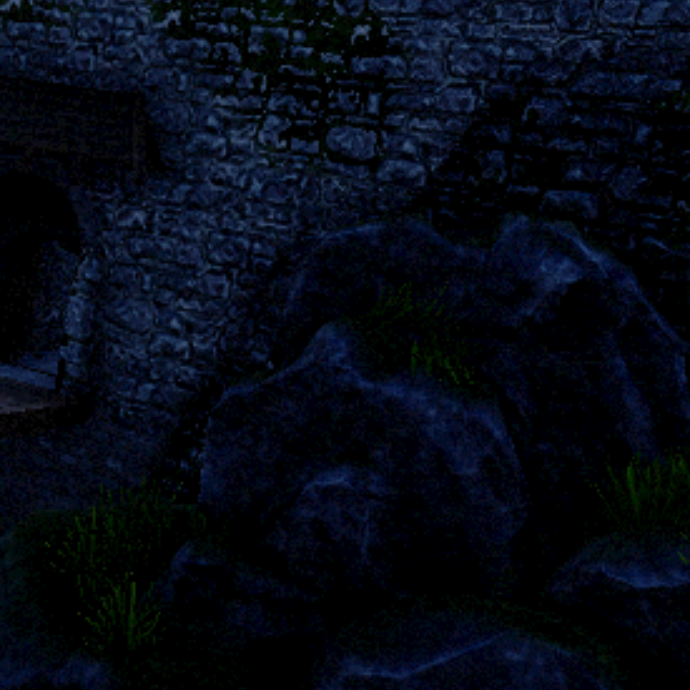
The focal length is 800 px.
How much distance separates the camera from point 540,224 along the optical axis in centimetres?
966

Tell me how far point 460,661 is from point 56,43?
42.0 ft

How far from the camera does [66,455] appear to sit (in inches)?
570

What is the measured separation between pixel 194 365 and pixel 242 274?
5.84 feet

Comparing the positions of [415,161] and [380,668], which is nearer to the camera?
[380,668]

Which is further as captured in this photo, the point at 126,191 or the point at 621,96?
the point at 126,191

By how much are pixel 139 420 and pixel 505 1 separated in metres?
9.12

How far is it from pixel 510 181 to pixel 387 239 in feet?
8.84

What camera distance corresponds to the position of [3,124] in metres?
14.2

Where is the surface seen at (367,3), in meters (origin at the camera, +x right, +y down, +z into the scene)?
(0.34, -5.44, 12.58)

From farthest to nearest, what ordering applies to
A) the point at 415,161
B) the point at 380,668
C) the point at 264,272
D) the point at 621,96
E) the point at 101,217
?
the point at 101,217 > the point at 264,272 > the point at 415,161 > the point at 621,96 > the point at 380,668

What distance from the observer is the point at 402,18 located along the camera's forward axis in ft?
40.7

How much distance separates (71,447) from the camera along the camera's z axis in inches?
569

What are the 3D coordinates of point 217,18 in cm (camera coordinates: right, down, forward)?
(-220, -558, 1343)

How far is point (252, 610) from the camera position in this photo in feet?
28.9

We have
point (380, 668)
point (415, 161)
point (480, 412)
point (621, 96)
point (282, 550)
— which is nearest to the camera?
point (380, 668)

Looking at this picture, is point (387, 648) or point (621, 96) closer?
point (387, 648)

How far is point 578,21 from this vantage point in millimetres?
11576

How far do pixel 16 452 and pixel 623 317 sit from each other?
11.0 meters

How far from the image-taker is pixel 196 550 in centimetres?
925

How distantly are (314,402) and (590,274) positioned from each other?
351 cm

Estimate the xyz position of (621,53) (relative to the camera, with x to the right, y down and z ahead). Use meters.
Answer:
(3.91, -4.16, 11.40)

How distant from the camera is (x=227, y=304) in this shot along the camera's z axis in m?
13.5
